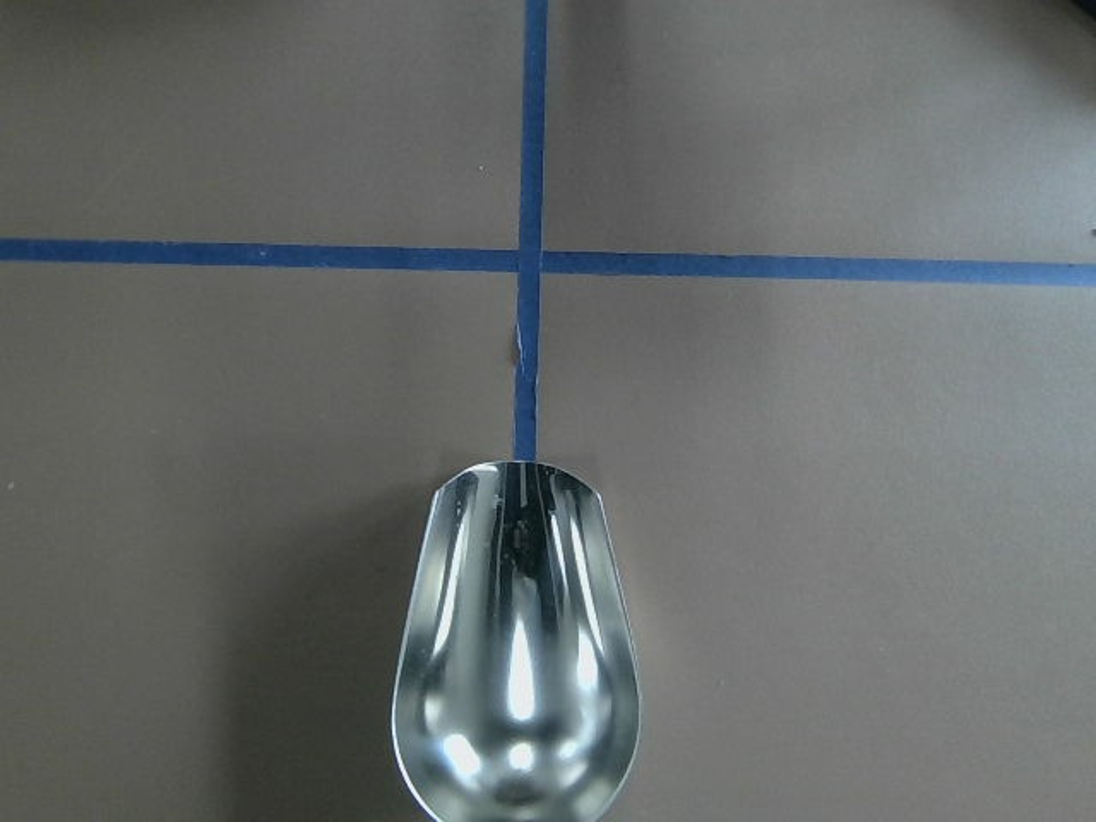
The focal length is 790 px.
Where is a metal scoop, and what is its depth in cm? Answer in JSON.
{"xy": [516, 702], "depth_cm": 32.1}
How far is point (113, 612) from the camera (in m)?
0.345
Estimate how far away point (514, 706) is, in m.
0.321
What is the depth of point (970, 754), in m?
0.350
